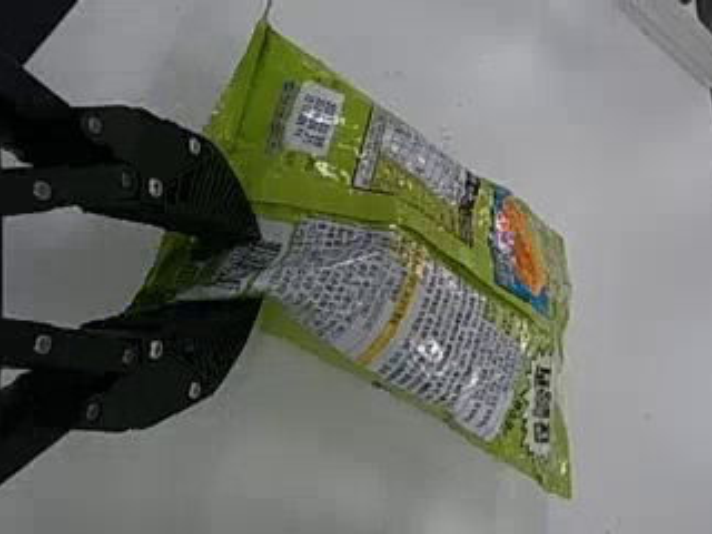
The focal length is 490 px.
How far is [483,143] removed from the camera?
13.54 inches

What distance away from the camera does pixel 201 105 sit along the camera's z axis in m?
0.250

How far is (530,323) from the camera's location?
9.35 inches

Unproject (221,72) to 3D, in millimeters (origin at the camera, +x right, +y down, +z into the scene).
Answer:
(-70, -103, 262)

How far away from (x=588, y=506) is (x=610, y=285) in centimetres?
16.4

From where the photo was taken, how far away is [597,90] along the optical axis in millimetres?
453

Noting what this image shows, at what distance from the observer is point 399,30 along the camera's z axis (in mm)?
343

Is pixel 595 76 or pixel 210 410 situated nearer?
pixel 210 410

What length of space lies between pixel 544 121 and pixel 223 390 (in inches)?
12.94

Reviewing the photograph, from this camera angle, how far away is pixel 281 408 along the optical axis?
220mm

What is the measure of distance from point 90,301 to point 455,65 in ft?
0.955

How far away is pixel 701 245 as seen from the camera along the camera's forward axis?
448 mm

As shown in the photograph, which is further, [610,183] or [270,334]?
[610,183]

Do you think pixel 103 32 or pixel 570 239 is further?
pixel 570 239

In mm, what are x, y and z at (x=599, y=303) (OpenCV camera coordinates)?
(183, 28, 345)

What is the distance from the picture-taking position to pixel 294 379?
22.7 centimetres

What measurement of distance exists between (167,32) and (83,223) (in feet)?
0.372

